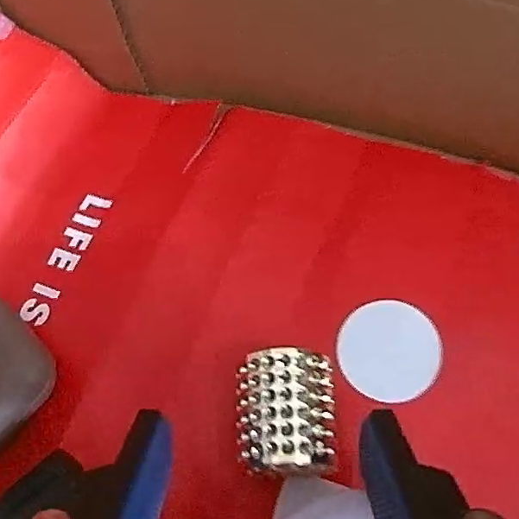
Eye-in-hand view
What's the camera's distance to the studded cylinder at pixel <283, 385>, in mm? The studded cylinder at pixel <283, 385> sits about 129 millimetres away.
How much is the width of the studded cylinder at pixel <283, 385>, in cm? About 2.4 centimetres, judging by the image.
